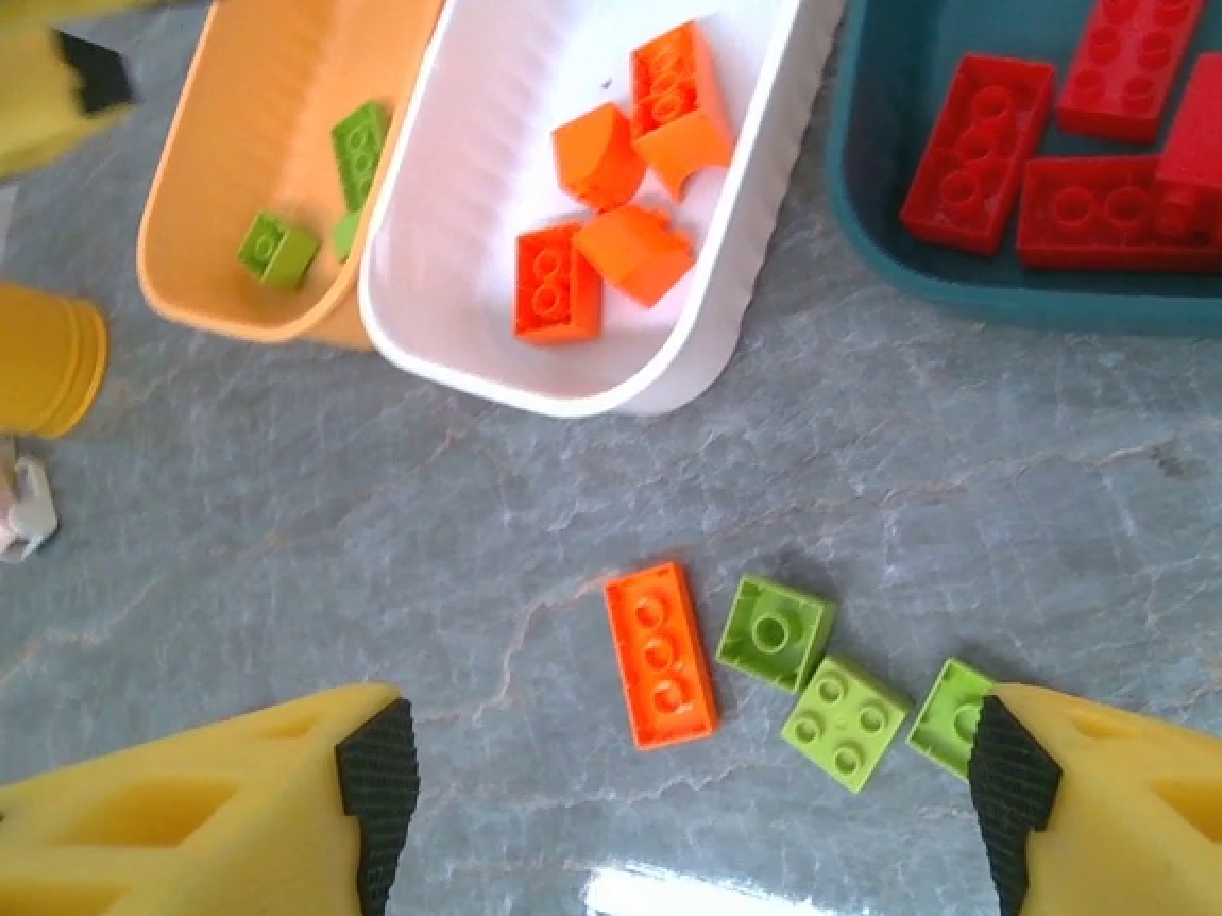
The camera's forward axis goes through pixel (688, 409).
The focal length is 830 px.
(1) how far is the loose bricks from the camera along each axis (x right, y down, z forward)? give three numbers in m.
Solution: 0.031, 0.080, 0.295
